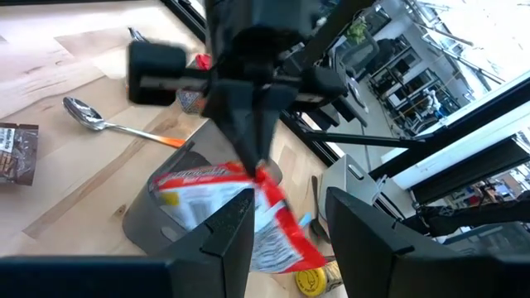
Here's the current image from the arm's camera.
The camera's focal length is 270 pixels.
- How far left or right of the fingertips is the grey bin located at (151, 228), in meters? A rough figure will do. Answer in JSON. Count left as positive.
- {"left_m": 0.12}
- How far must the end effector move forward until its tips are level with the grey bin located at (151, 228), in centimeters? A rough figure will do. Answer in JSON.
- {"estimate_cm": 11}
